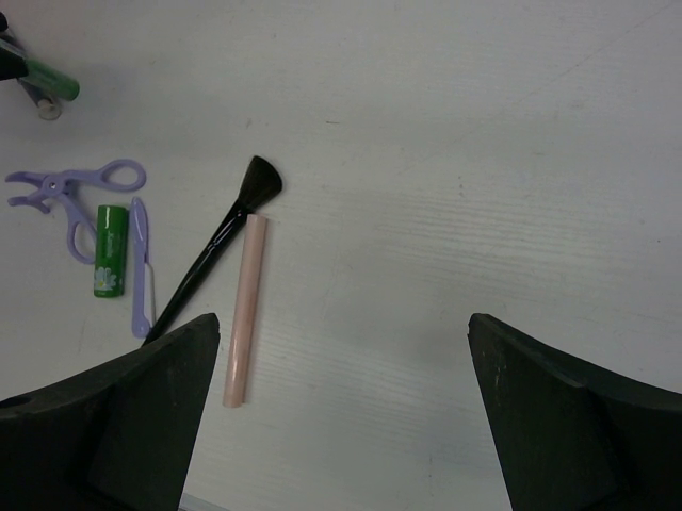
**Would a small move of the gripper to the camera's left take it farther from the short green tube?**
No.

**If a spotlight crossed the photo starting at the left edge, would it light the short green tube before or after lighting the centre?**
Before.

